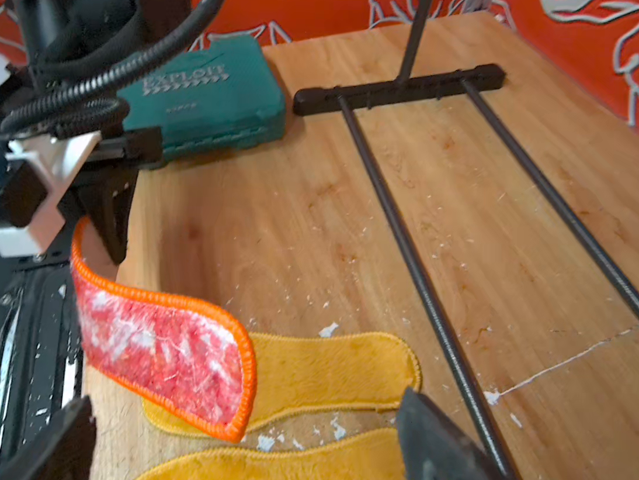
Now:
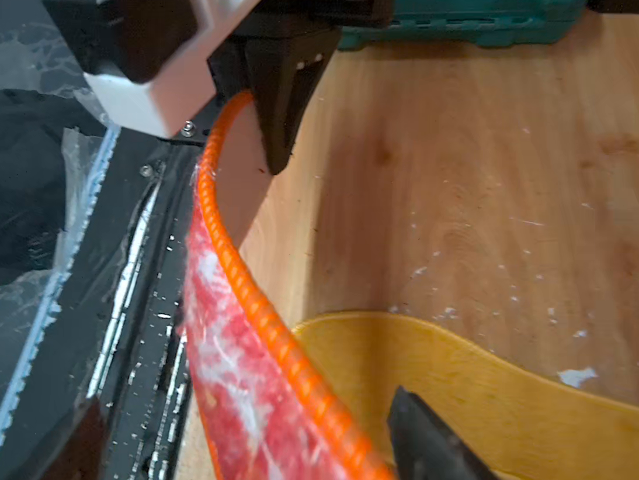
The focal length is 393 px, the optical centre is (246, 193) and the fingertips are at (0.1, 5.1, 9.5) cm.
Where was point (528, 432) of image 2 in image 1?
[305, 374]
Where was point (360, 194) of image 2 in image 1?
[182, 263]
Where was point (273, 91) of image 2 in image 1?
[101, 213]
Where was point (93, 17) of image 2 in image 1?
out of view
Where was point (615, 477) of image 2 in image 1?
[353, 378]
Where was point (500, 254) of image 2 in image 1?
[275, 273]
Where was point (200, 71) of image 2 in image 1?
[54, 213]
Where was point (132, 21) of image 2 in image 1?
[14, 200]
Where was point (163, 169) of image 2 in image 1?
[21, 294]
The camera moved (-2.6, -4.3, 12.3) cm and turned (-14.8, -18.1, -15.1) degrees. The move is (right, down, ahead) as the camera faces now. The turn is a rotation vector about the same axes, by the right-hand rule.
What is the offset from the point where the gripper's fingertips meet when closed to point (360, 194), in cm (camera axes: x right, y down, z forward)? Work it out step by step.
Same point in image 1: (182, 263)
Lens distortion: small
With the camera's turn undone = (182, 263) rotated by (14.8, 18.1, 15.1) degrees = (304, 159)
Disparity in x = 304 − 360 = -56 px
Pixels from centre = 304 − 246 = 58 px
Depth = (focal length × move right − pixels from centre × move ahead) ÷ disparity = (393 × (-2.6) − 58 × 12.3) ÷ (-56) = (-1021.8 − 713.4) ÷ (-56) = -1735.2 ÷ (-56) = 31.0 cm
Right of the camera = (x − centre x) × depth ÷ focal length = (360 − 246) × 31.0 ÷ 393 = 9.0 cm
Down from the camera = (y − centre y) × depth ÷ focal length = (194 − 193) × 31.0 ÷ 393 = 0.1 cm
From the fingertips = (right, down, depth) − fingertips = (9.0, 0.1, 31.0) − (0.1, 5.1, 9.5) = (8.9, -5.0, 21.5) cm
Between the fingers? no
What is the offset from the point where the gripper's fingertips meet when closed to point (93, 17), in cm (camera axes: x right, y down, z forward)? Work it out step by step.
Same point in image 1: out of view, so can't triangulate
Depth by eye ≈ 9.8 cm
Right of the camera ≈ -3.8 cm
Down from the camera ≈ -4.1 cm
From the fingertips = (right, down, depth) − fingertips = (-3.8, -4.1, 9.8) − (0.1, 5.1, 9.5) = (-3.9, -9.2, 0.3) cm
Between the fingers? no
